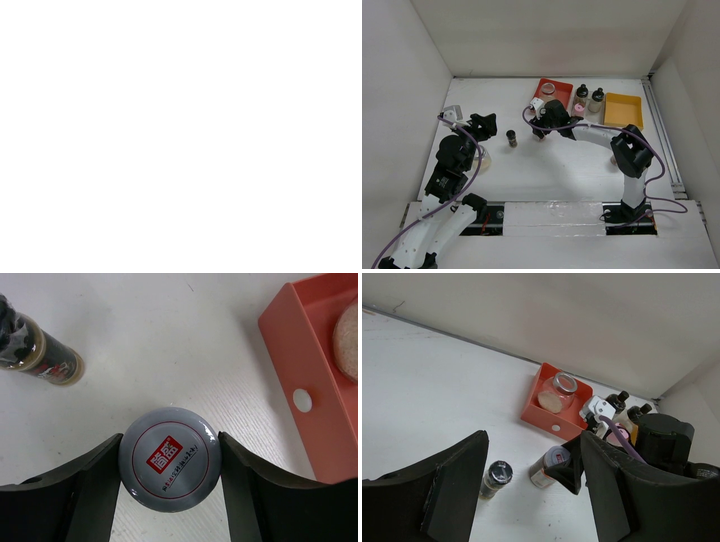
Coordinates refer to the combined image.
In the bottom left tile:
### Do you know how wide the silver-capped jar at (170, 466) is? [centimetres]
5.8 cm.

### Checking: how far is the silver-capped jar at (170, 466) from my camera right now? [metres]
0.123 m.

